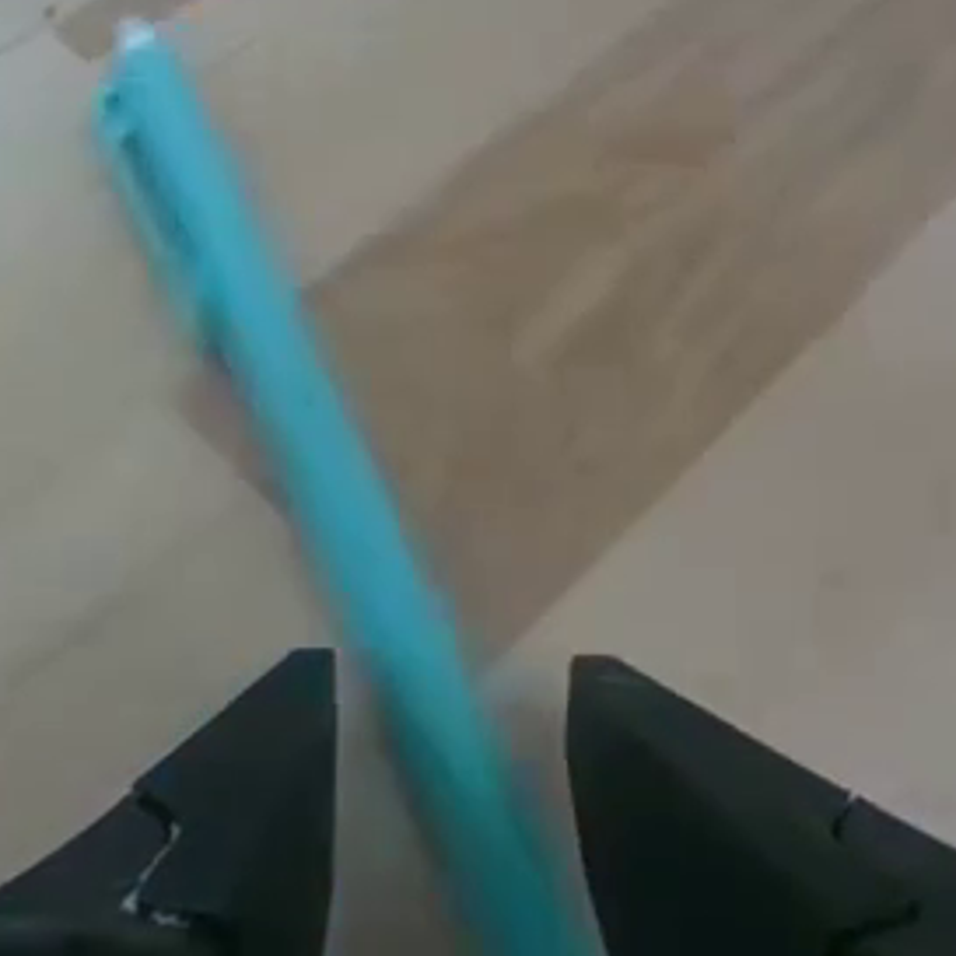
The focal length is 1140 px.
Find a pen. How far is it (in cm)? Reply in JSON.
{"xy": [271, 320], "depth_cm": 12.6}
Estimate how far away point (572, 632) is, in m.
0.12
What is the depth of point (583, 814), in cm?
10.0
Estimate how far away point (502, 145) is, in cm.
14.5
